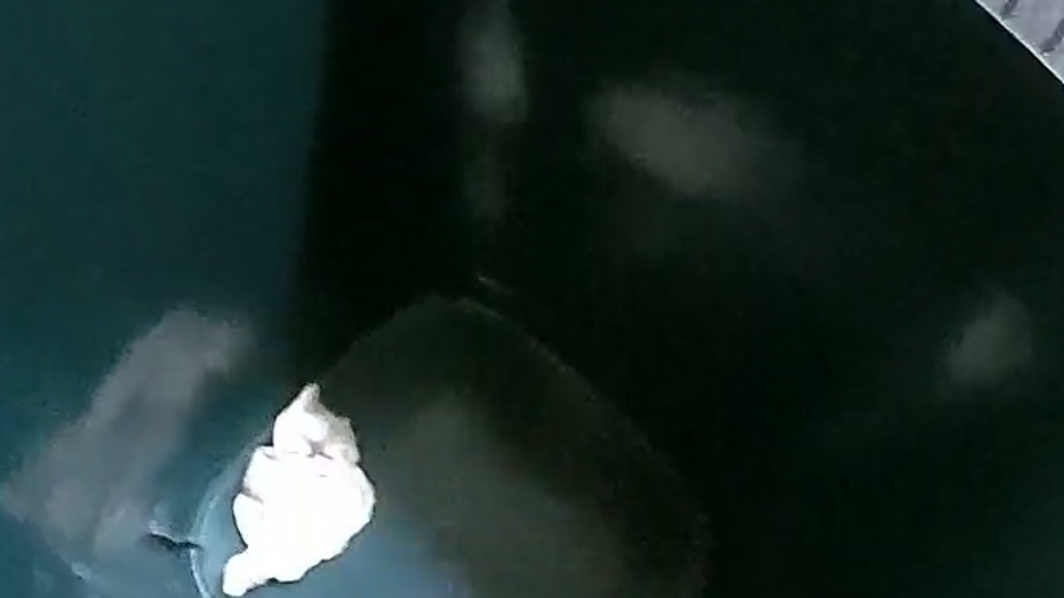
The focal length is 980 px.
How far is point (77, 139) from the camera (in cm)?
21.6
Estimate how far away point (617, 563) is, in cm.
38.9
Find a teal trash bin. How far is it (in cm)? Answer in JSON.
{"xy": [931, 320], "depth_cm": 21.0}
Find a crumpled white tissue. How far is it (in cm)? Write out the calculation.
Location: (302, 511)
Edges: (222, 570), (354, 439)
Apparent span = sqrt((354 - 222)^2 + (570 - 439)^2) = 186 px
Real span: about 7.5 cm
Distance = focal length * real span / apparent span = 980 * 7.5 / 186 = 39.5 cm
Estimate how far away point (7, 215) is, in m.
0.213
